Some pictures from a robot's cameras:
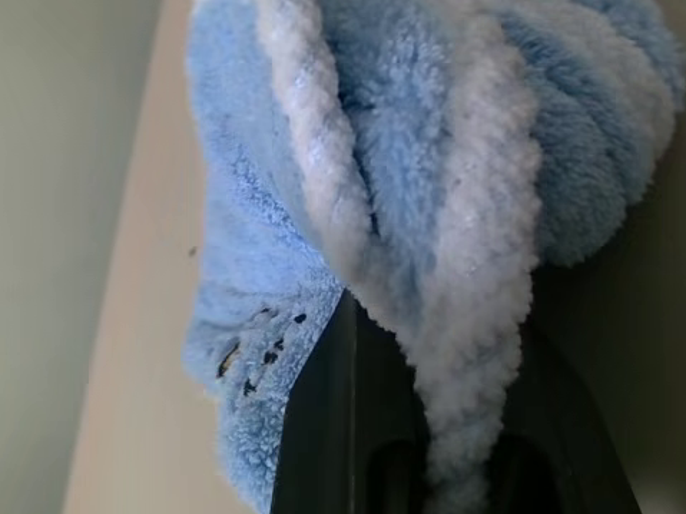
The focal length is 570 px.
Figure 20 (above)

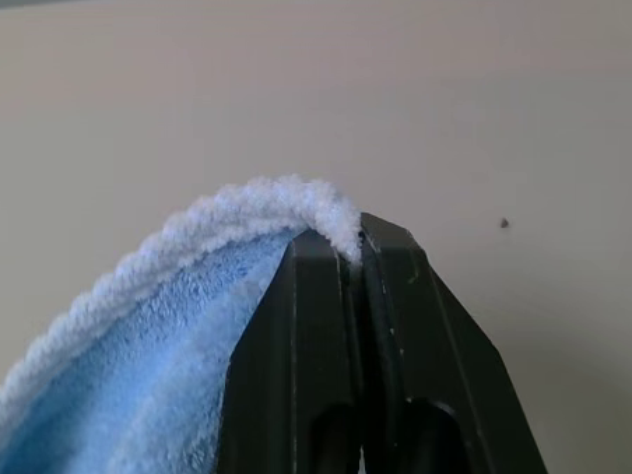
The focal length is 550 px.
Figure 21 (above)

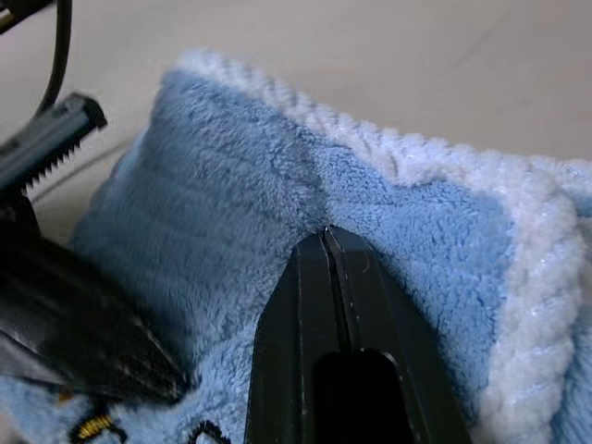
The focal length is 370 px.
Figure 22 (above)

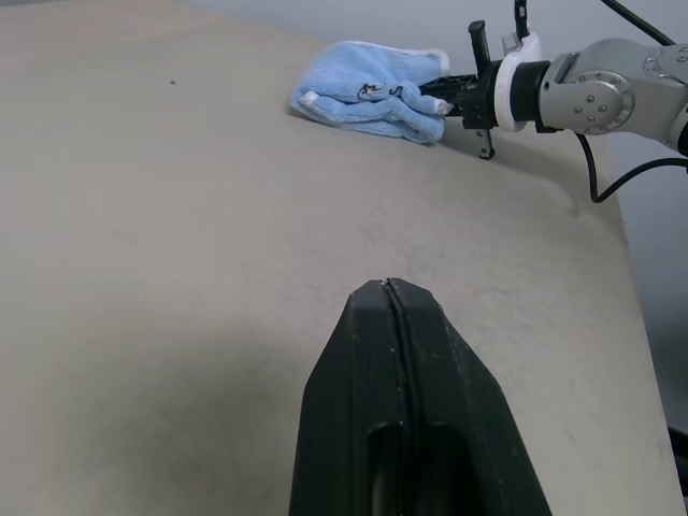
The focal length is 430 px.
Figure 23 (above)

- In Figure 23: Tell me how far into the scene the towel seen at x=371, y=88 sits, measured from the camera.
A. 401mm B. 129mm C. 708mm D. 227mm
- A.
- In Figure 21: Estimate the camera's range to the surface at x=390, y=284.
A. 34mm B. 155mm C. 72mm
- C.
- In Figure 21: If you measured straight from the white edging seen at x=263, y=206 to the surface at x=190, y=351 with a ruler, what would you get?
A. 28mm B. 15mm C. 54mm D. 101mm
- A.
